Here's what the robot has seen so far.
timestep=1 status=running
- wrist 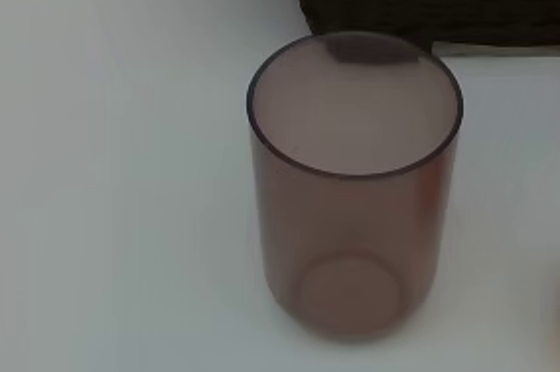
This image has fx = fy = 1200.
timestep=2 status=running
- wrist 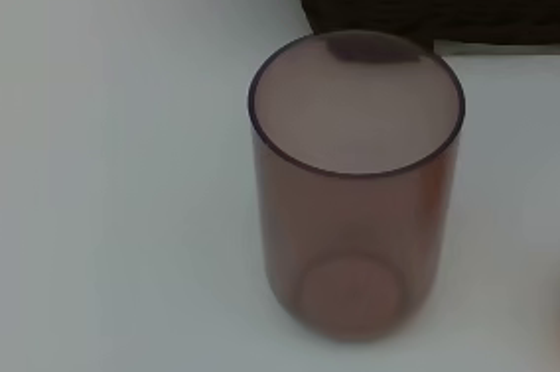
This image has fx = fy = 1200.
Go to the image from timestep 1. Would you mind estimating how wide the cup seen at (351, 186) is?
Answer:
6.4 cm
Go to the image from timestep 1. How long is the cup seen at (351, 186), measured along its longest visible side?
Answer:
11.2 cm
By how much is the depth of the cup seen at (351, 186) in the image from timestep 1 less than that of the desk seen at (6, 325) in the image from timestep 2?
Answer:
7.6 cm
